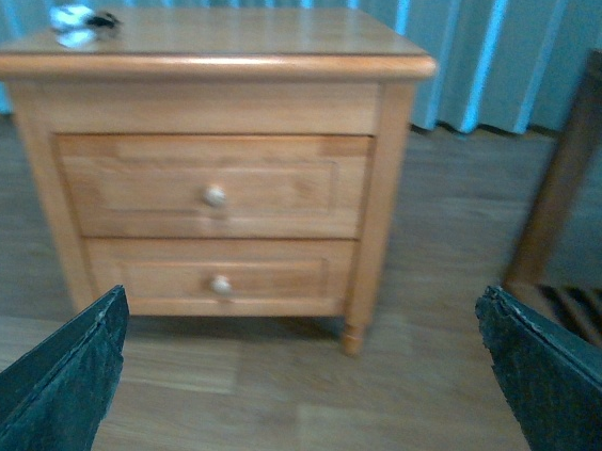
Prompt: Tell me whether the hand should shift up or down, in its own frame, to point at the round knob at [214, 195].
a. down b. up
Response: a.

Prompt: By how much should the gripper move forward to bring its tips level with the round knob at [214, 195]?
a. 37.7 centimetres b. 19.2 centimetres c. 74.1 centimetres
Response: a.

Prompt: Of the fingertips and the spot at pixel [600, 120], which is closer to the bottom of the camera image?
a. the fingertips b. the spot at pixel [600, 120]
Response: a.

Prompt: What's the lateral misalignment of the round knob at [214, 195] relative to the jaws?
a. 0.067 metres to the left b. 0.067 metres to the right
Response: a.

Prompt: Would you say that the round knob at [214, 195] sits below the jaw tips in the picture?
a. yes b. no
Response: b.

